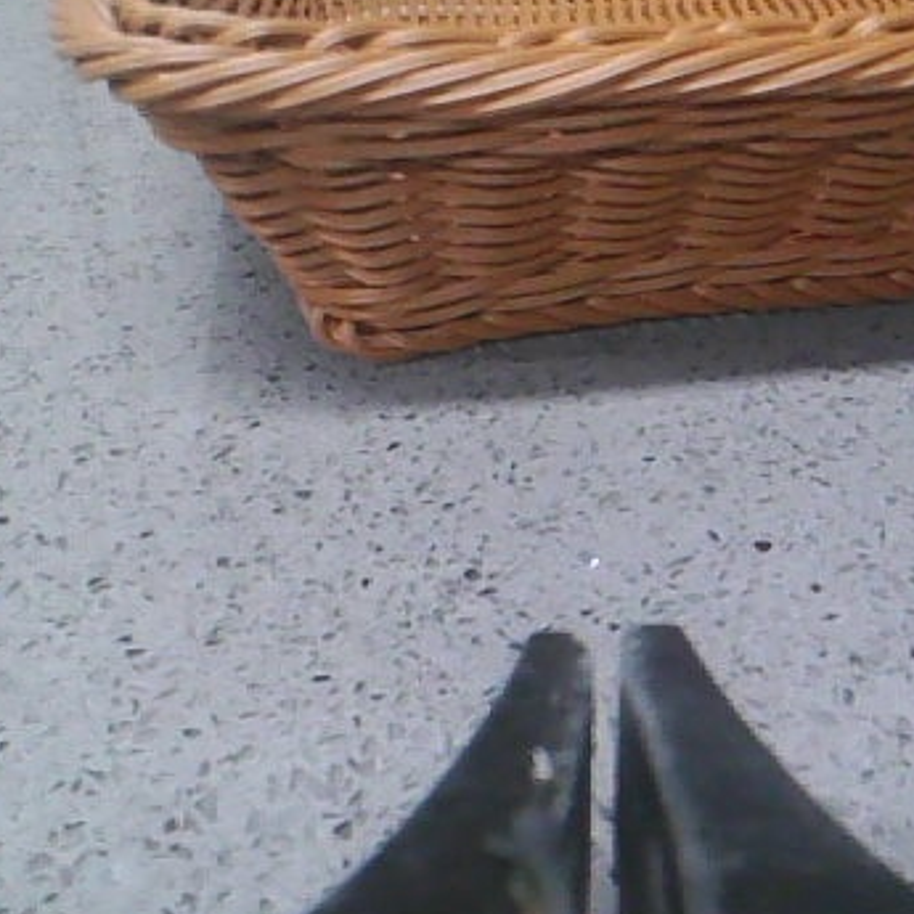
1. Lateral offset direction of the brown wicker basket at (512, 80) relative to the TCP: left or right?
left
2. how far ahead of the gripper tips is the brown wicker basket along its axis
9.0 cm
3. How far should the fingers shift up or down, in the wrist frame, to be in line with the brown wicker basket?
up: 5.1 cm
